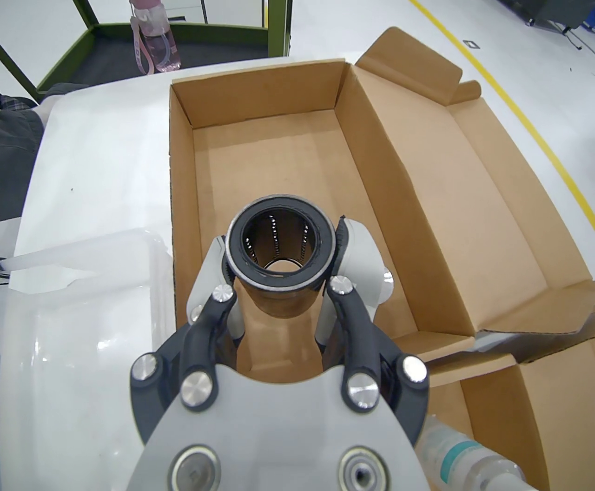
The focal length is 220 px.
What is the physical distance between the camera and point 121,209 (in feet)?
0.865

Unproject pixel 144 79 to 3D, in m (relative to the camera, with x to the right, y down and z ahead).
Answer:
(-0.235, -0.250, 0.345)

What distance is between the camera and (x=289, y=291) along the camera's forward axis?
0.097 m

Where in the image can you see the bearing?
(280,253)

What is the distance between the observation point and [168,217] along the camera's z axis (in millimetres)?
261

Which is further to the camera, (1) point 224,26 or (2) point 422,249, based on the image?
(1) point 224,26

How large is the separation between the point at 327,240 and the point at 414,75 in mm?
321

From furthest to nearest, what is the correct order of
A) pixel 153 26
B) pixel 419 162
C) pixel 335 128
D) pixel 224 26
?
1. pixel 224 26
2. pixel 153 26
3. pixel 335 128
4. pixel 419 162

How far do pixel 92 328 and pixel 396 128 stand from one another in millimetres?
377

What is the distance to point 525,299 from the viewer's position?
0.202 metres

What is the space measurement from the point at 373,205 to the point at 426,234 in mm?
83

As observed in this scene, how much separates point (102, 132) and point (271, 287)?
1.234 feet

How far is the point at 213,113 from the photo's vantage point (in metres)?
0.287

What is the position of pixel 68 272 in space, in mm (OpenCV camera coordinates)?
(-176, 30, 167)

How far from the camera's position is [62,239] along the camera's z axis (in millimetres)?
248

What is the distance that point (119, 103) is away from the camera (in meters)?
0.327

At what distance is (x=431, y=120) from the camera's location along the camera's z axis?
286 mm

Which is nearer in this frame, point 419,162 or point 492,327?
point 492,327
